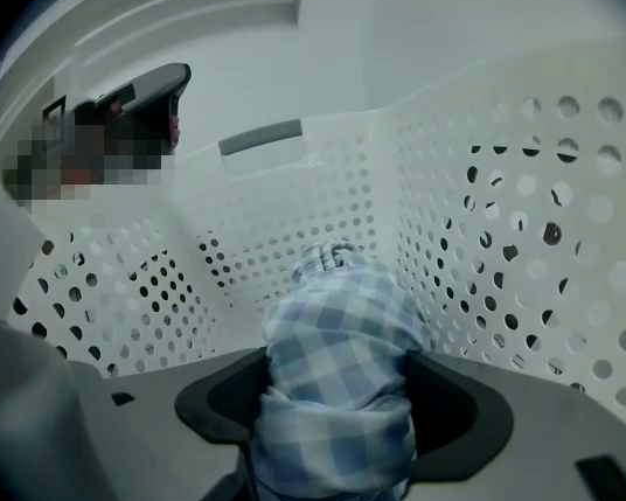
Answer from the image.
* **true distance point (272, 354) to the bunched checked cloth at (336, 338):** 3 cm
* **farther from lens, point (414, 123) or the bunched checked cloth at (336, 338):** point (414, 123)
* **depth at point (200, 304):** 20 cm
* **point (374, 348) depth from viewpoint:** 7 cm
